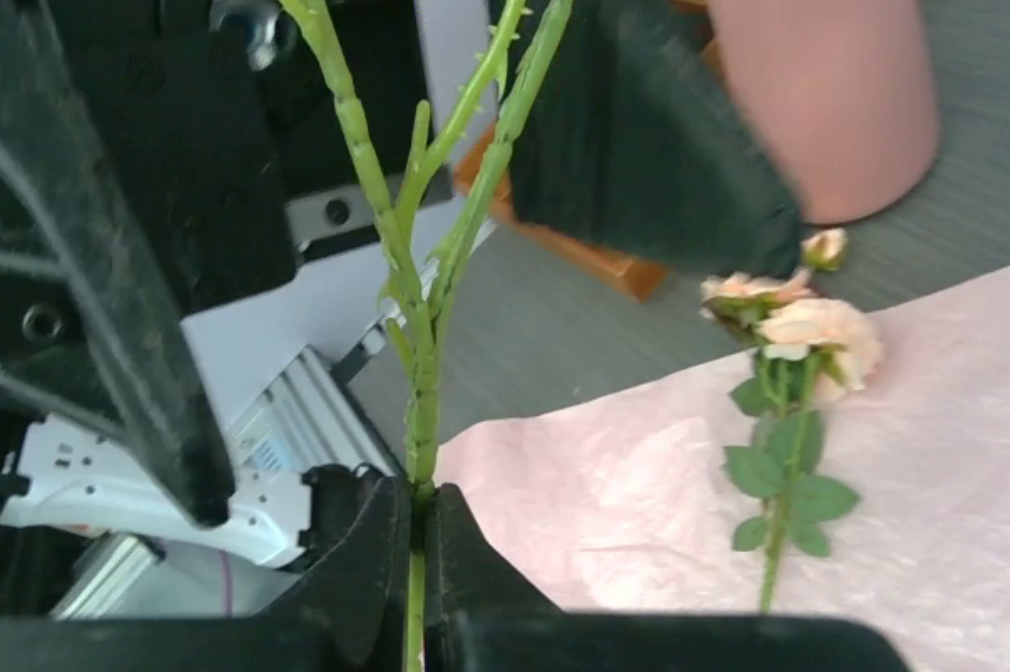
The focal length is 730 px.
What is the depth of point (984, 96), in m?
0.524
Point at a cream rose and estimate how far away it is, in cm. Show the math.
Position in the image: (811, 323)
Endpoints: (786, 306), (865, 380)
Span in the image = √((865 - 786)² + (380 - 306)²) = 108 px
True span ≈ 7.1 cm
Depth = focal length · true span / span in the image = 730 · 7.1 / 108 = 48.0 cm
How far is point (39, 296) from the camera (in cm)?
12.6
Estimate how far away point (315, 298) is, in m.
0.830
